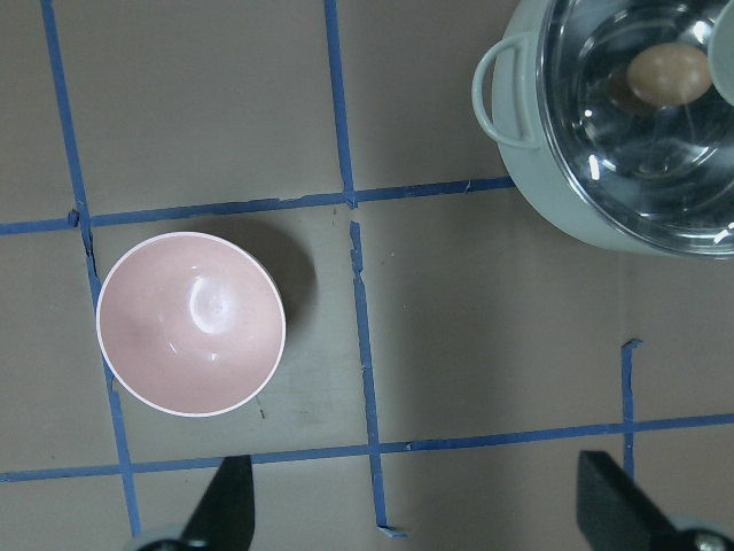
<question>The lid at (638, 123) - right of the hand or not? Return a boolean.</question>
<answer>true</answer>
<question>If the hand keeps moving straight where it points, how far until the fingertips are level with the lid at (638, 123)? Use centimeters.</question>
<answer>26.2 centimeters</answer>
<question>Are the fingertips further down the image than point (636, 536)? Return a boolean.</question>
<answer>false</answer>
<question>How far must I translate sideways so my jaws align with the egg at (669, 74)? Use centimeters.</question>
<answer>19.5 centimeters to the right</answer>
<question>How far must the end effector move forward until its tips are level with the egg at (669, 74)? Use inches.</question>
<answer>8.8 inches</answer>
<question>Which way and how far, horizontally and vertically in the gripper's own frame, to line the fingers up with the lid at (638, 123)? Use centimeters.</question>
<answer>19.3 centimeters to the right, then 14.9 centimeters up</answer>
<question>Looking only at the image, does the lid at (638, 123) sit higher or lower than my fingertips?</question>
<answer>higher</answer>
